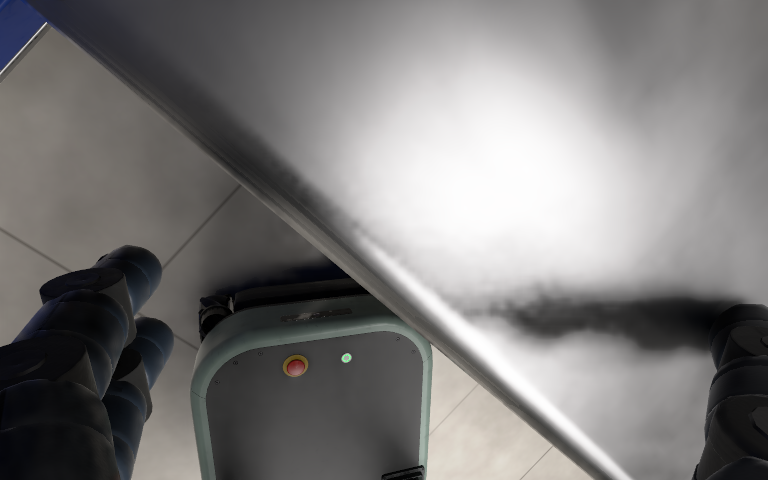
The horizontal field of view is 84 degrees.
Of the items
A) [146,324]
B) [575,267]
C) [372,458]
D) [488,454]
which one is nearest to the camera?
[575,267]

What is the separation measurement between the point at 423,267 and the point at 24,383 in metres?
0.07

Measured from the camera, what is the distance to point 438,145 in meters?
0.08

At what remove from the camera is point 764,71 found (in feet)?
0.31

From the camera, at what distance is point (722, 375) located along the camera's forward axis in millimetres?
91

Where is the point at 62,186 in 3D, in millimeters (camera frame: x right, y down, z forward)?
(-633, -105, 834)

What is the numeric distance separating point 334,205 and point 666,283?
0.282 feet

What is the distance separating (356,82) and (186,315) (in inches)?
40.72

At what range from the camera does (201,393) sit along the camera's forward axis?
2.516ft

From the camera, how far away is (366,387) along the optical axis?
2.838 feet

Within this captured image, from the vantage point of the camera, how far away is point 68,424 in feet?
0.18

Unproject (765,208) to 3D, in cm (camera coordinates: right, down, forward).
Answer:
(9.7, -0.8, 10.8)

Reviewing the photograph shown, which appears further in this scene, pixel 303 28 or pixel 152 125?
pixel 152 125

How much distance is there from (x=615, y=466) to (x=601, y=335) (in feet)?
0.15

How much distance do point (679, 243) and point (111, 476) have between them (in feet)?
0.39

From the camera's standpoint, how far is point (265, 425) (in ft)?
2.70

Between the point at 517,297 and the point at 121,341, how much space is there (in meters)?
0.09

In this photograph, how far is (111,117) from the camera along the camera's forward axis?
824mm

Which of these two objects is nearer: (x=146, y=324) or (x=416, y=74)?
(x=416, y=74)

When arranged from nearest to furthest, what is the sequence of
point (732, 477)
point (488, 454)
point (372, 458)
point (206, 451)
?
point (732, 477) < point (206, 451) < point (372, 458) < point (488, 454)

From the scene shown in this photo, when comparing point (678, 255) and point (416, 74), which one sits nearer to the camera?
point (416, 74)

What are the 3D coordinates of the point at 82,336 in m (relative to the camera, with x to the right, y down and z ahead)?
(-0.055, 0.018, 0.077)

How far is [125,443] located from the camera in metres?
0.09
